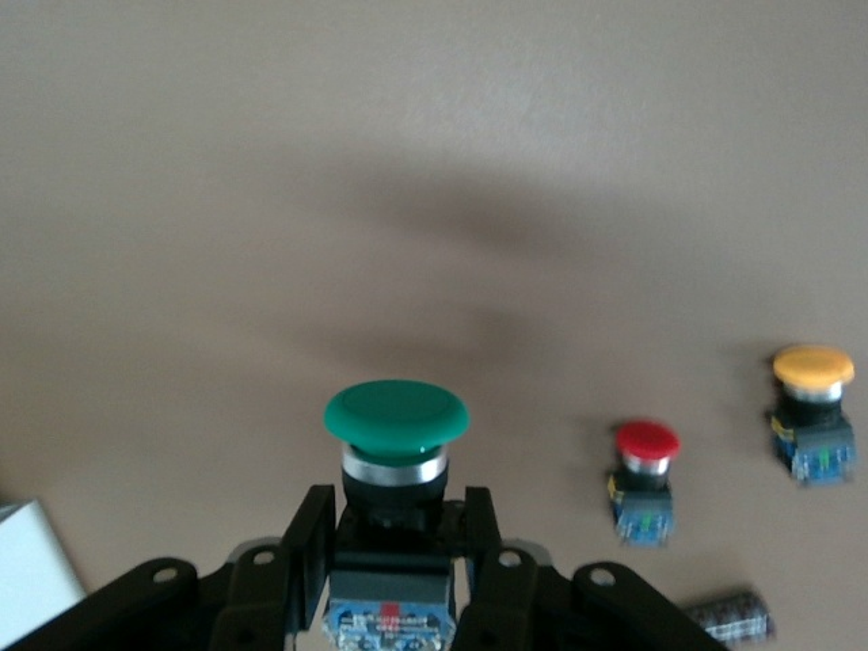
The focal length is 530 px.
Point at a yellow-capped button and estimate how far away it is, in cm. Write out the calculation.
Pixel: (814, 407)
Edges: (810, 346), (814, 483)
Span in pixels = √((814 − 810)² + (483 − 346)²) = 137 px
Actual span ≈ 8.6 cm
Depth = focal length × actual span ÷ span in pixels = 530 × 8.6 ÷ 137 = 33.3 cm
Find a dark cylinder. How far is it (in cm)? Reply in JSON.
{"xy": [733, 617], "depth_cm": 37.1}
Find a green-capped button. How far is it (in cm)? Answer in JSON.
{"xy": [398, 414], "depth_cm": 15.3}
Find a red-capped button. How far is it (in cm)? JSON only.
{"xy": [644, 468], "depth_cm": 33.2}
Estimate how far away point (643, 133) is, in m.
0.29
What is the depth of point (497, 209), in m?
0.32
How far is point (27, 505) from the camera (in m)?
0.42
